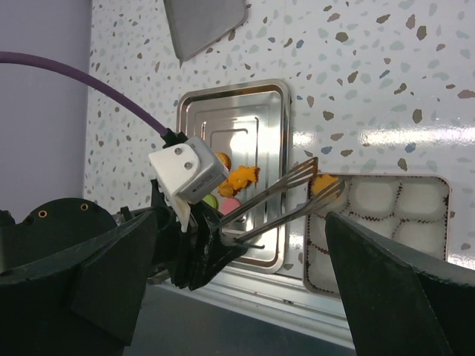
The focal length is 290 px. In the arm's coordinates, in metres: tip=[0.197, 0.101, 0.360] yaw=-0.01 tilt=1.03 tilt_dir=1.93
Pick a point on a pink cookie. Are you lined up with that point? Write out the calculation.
Pink cookie: pixel (230, 202)
Where the gripper would land if lowered straight down: (356, 204)
Error right in the picture: about -0.233 m
Error up in the picture: about 0.001 m
Picture right, in the arm's axes = (cos(yaw), sin(yaw)) = (cos(-0.01), sin(-0.01)) = (1.000, -0.010)
Picture up, in the arm's axes = (-sin(yaw), cos(yaw)) = (0.010, 1.000)
Move = error right * picture right + error up * picture up = -0.233 * (1.000, -0.010) + 0.001 * (0.010, 1.000) = (-0.233, 0.003) m
New position = tip + move = (0.197, 0.101) + (-0.233, 0.003) = (-0.036, 0.104) m
Length of the move = sqrt((-0.233)^2 + 0.003^2) = 0.233 m
Lined up (within 0.02 m)? 0.233 >= 0.02, so no
